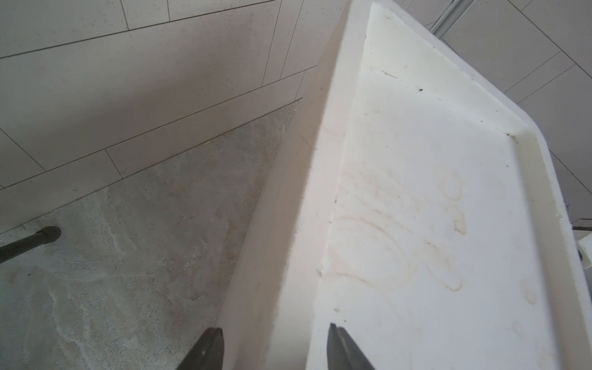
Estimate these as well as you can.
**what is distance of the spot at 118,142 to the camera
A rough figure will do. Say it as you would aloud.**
Twenty-eight centimetres

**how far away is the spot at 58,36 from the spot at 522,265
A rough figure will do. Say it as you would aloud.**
Thirty-six centimetres

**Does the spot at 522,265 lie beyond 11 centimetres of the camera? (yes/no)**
Yes

